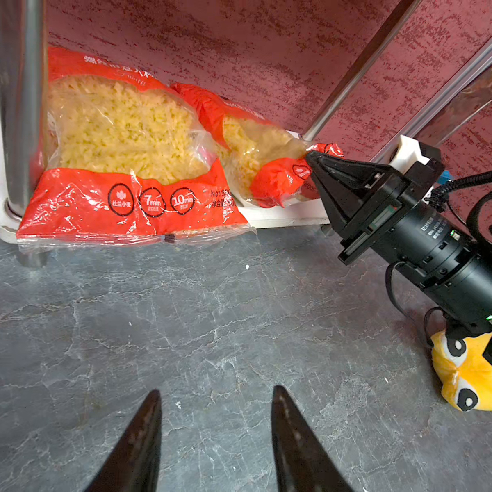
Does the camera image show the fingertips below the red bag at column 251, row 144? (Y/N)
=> Y.
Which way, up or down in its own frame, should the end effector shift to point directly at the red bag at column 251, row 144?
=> Shift up.
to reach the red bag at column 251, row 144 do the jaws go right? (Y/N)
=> Y
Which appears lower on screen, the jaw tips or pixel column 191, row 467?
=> In the photo, pixel column 191, row 467 appears lower than the jaw tips.
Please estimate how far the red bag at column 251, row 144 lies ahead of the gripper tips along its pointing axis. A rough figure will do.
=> 25 centimeters along the approach axis.
